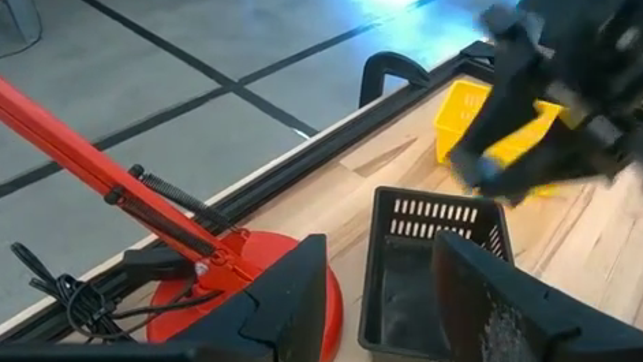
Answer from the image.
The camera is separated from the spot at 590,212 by 0.45 m.
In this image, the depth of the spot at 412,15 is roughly 3.05 m.
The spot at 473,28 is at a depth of 2.92 m.
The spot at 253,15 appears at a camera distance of 2.99 m.
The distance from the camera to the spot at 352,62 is 2.54 m.
